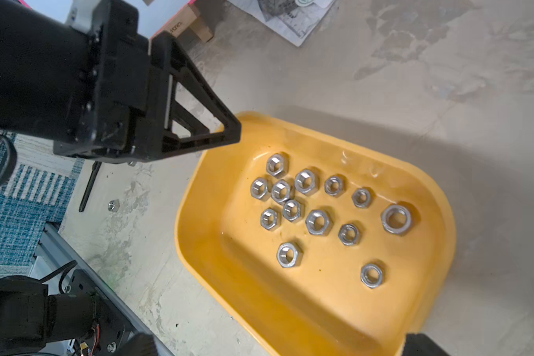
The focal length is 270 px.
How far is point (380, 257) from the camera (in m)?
0.239
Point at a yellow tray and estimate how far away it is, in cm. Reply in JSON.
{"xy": [331, 327], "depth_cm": 24.7}
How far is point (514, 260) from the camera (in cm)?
19.4
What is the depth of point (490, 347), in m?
0.191
